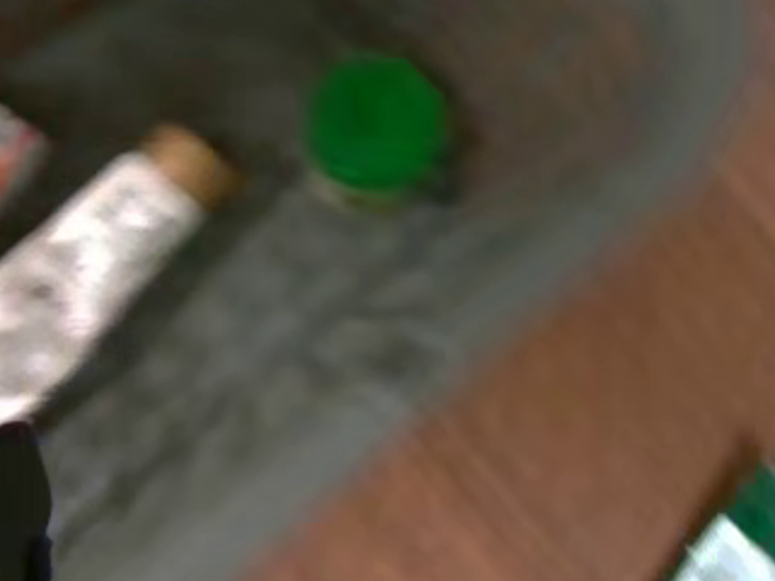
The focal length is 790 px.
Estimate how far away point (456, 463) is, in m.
0.468
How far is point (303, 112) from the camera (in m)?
0.468
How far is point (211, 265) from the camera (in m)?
0.439
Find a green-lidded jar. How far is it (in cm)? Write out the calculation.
Location: (379, 124)
Edges: (308, 130), (449, 130)
Size in pixels = 449 - 308 = 141 px
True size ≈ 6.9 cm
Depth = focal length · true size / size in pixels = 790 · 6.9 / 141 = 38.7 cm
